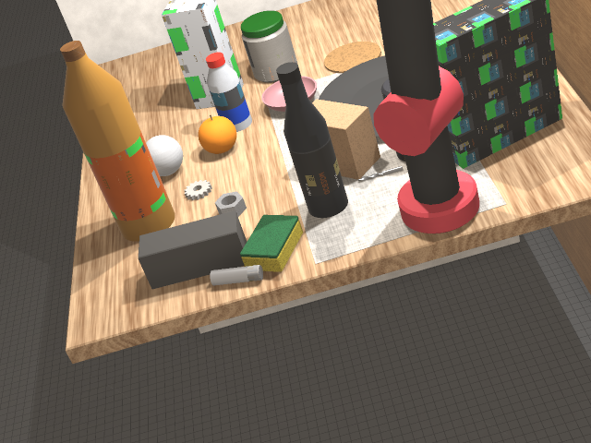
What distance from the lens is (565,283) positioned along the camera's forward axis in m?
2.305

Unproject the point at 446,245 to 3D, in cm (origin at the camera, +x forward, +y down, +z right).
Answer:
(132.9, 3.3, 20.1)

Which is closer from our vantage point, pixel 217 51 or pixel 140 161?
pixel 140 161

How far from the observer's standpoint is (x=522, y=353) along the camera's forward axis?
2.171 meters

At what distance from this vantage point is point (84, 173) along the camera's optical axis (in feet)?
5.607

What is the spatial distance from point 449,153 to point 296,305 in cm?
123.9

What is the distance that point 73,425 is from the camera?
2.353m

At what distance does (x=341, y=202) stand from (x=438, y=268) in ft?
3.563

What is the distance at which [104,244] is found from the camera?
152.3 cm

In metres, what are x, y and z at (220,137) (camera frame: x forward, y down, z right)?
(1.607, -0.136, -0.121)

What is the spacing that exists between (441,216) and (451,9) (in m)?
0.658

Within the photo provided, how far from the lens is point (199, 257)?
137.4 centimetres

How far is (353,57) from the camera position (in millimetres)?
1780

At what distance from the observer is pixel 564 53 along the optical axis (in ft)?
6.195

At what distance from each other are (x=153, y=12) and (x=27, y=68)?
2.247 metres

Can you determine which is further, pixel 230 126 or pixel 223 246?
pixel 230 126

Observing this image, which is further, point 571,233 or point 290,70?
point 571,233
